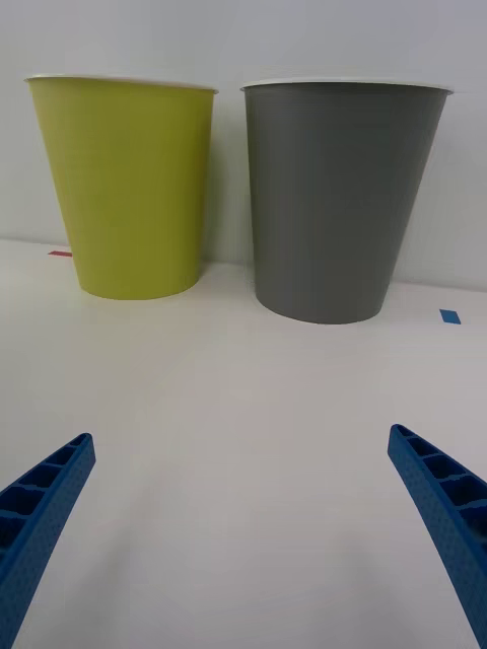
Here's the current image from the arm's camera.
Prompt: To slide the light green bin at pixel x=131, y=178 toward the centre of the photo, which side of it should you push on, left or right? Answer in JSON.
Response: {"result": "left"}

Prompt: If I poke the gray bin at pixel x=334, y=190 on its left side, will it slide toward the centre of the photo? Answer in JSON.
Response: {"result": "no"}

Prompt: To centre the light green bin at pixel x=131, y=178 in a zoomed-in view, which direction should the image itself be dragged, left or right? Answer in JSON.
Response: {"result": "right"}

